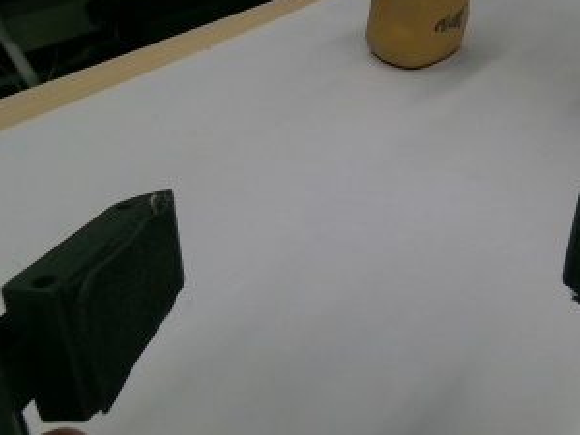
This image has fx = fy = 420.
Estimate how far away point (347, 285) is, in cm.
19.7
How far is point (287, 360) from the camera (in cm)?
17.2
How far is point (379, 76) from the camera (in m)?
0.334
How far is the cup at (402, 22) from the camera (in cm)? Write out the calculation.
True size ≈ 7.9 cm
Edges: (368, 22), (466, 22)
Size in the image = 466 − 368 = 98 px
Depth = focal length × true size ÷ size in the image = 420 × 7.9 ÷ 98 = 33.9 cm
